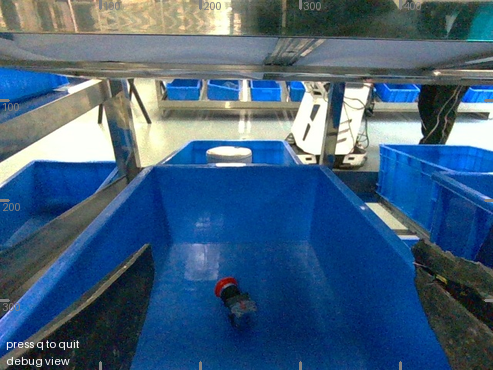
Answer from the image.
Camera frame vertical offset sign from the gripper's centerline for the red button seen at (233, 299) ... down
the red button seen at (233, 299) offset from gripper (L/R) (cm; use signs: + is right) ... -3
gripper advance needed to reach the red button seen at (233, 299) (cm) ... 23
